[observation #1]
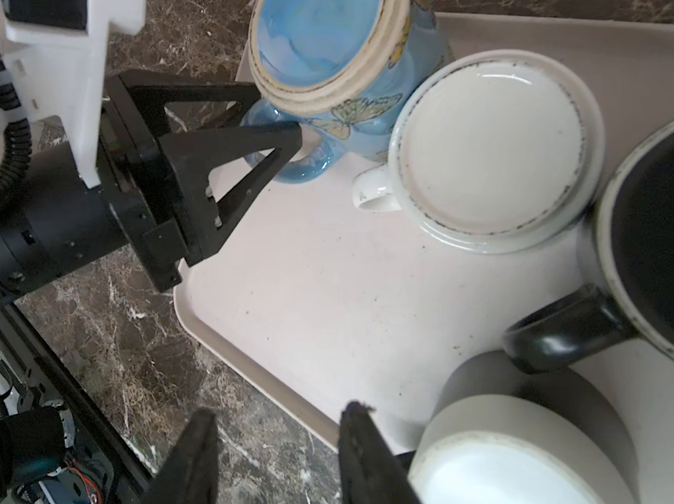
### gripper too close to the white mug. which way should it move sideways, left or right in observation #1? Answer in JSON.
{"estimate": "left"}

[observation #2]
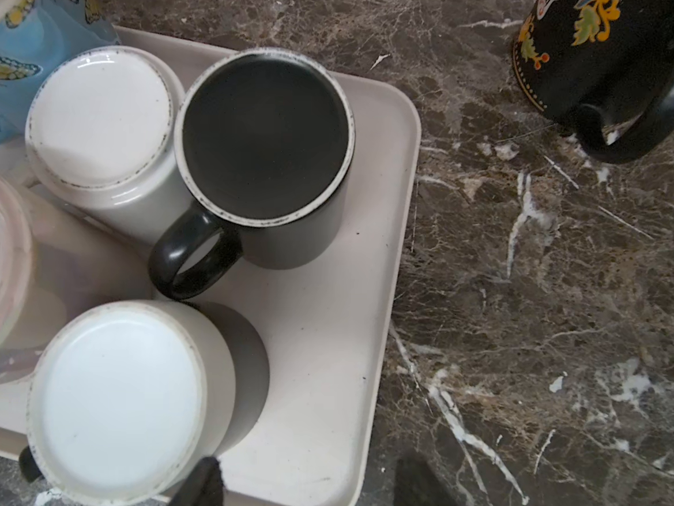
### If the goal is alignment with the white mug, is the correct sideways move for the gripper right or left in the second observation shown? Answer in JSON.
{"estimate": "left"}

